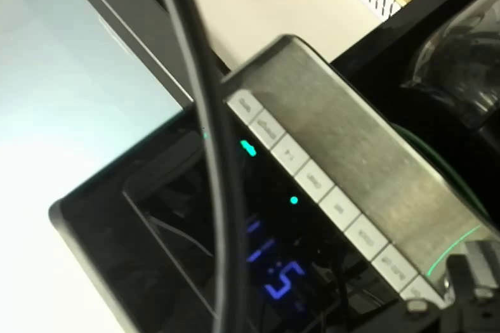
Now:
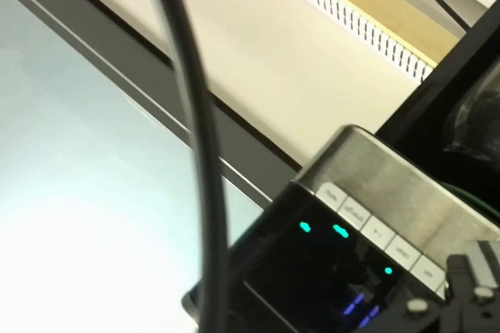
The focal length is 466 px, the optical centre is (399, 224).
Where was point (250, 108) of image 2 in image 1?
[228, 46]
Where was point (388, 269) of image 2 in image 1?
[296, 200]
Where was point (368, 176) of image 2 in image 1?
[296, 91]
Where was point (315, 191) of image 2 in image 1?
[230, 100]
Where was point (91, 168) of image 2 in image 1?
[56, 89]
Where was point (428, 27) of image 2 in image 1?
out of view
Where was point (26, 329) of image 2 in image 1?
out of view
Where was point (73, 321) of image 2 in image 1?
[13, 247]
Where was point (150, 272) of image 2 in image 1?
hidden
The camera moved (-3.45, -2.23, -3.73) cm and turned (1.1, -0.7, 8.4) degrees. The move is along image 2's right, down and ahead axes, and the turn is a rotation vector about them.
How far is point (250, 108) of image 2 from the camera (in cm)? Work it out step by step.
Match in image 1: (228, 46)
Lens distortion: small
With the camera's turn undone = (228, 46) rotated by (-1.1, 0.7, -8.4) degrees = (212, 83)
Parallax in x = 212 - 250 = -38 px
Pixels from centre = 212 - 399 = -187 px
Depth = (focal length * move right - pixels from centre * move ahead) / parallax = (466 * (-3.45) - (-187) * (-3.73)) / (-38) = (-1607.7 - 697.51) / (-38) = -2305.21 / (-38) = 60.7 cm
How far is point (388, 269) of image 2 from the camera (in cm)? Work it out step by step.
Match in image 1: (296, 200)
Lens distortion: small
With the camera's turn undone = (296, 200) rotated by (-1.1, 0.7, -8.4) degrees = (300, 224)
Parallax in x = 300 - 388 = -88 px
Pixels from centre = 300 - 399 = -99 px
Depth = (focal length * move right - pixels from centre * move ahead) / parallax = (466 * (-3.45) - (-99) * (-3.73)) / (-88) = (-1607.7 - 369.27) / (-88) = -1976.97 / (-88) = 22.5 cm
